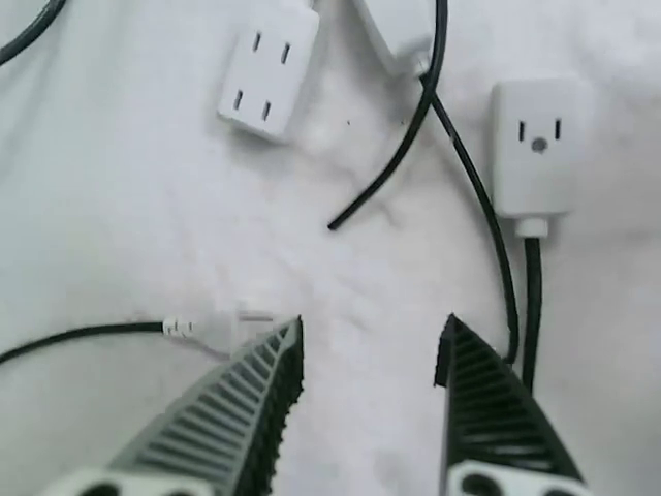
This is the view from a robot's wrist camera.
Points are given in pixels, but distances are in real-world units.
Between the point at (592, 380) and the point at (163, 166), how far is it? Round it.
Approximately 0.20 m

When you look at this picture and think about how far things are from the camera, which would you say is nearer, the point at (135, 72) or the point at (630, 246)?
The point at (630, 246)

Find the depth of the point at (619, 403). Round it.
Approximately 0.19 m

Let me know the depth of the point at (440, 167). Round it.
Approximately 0.19 m

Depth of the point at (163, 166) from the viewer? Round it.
Approximately 0.21 m

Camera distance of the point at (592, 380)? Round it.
Approximately 0.19 m

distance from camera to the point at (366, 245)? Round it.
Approximately 0.20 m

